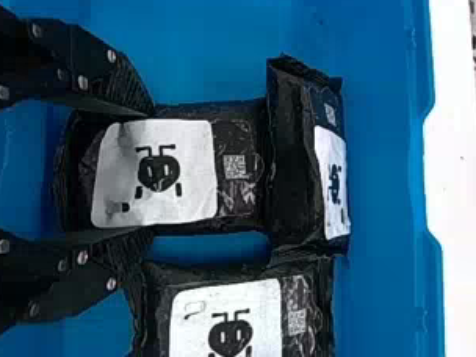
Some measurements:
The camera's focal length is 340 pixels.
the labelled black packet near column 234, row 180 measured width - 6.9 cm
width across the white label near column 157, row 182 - 5.8 cm
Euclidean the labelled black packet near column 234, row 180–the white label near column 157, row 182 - 4.1 cm
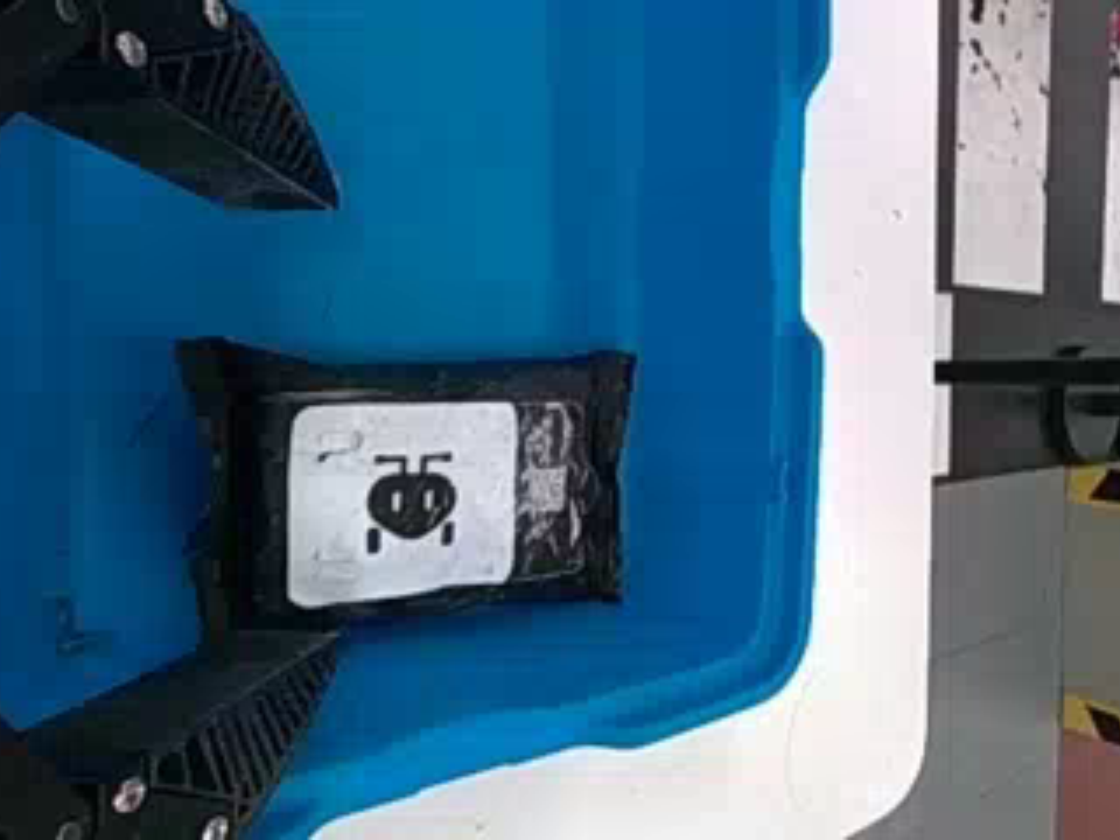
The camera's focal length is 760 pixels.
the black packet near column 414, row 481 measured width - 6.9 cm
